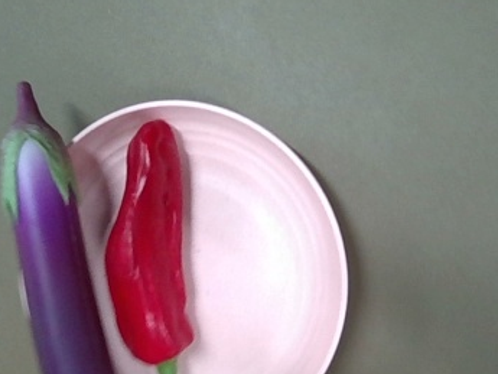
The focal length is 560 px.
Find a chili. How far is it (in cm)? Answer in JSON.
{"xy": [149, 244], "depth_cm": 30.3}
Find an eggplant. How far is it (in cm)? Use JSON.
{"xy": [72, 327], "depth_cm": 29.9}
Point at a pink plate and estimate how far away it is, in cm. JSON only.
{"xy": [276, 277], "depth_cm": 32.0}
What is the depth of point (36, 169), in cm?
29.1
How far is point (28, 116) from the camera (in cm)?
30.1
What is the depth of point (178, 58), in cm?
32.4
